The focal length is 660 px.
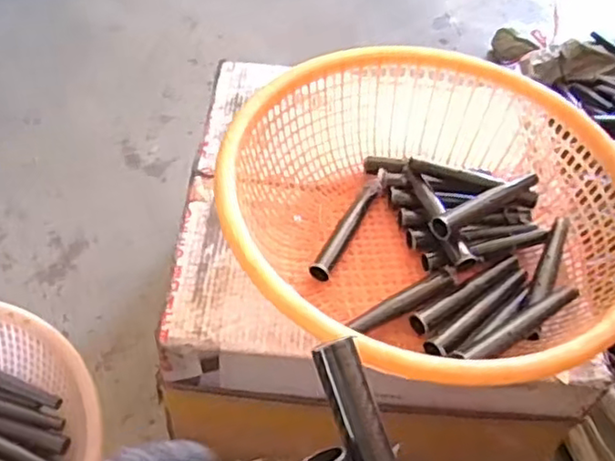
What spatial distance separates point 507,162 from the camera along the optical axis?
768mm

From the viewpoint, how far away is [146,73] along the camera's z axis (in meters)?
1.294

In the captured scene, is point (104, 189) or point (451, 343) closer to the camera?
point (451, 343)

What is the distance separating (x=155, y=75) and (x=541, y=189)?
2.699 feet

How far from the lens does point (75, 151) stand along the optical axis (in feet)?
3.770

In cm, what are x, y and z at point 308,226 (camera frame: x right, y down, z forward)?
(0.1, -0.5, 74.2)

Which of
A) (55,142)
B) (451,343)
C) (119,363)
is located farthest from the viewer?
(55,142)

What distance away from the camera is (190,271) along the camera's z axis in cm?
69.0

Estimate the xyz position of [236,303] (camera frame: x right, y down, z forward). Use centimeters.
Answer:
(-7.2, 7.4, 66.9)

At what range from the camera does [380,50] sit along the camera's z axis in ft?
2.442

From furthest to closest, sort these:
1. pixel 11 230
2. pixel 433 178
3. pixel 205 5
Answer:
pixel 205 5, pixel 11 230, pixel 433 178

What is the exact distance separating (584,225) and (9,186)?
88.5 centimetres

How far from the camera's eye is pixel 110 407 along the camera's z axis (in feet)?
2.959

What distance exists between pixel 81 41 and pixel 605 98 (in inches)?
40.86

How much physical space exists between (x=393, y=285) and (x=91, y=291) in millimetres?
518

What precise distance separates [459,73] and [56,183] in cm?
69.8

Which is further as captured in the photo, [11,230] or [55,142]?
[55,142]

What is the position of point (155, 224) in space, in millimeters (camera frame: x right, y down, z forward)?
(-247, -10, 1075)

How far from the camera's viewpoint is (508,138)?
30.12 inches

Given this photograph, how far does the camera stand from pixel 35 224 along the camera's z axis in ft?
3.467

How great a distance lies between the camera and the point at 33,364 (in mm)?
853

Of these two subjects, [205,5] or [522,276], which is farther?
[205,5]

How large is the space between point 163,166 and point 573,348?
0.793m
